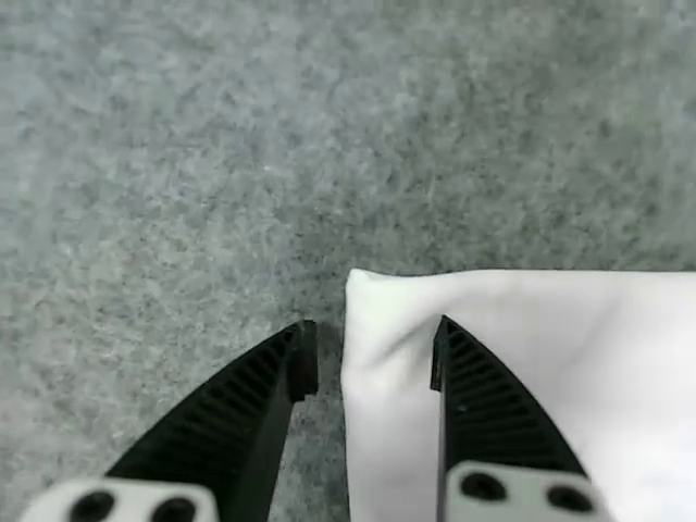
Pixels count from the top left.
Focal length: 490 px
the surface at (299, 399) z-depth ... 0.118 m
the surface at (24, 169) distance from lens ... 0.111 m
the surface at (666, 408)-the surface at (511, 497) closer to camera ... The surface at (511, 497)
